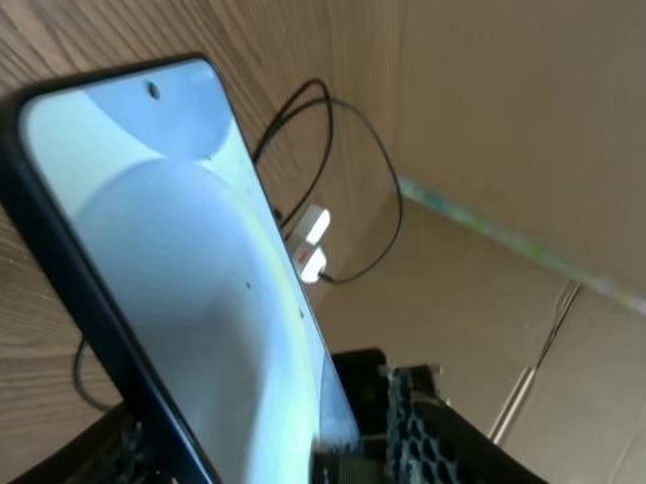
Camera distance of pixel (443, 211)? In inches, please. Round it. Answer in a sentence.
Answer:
Pixel (443, 211) lies at roughly 42 in from the camera.
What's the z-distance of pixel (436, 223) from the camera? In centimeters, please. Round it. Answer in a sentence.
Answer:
The distance from the camera to pixel (436, 223) is 105 cm.
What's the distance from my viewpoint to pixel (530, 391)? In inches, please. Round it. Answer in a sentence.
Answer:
Looking through the camera, pixel (530, 391) is about 36 in away.
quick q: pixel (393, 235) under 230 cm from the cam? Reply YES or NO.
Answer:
YES
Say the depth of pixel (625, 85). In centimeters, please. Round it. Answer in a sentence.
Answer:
Relative to the camera, pixel (625, 85) sits at a depth of 53 cm.
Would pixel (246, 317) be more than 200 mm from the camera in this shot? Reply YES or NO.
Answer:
NO
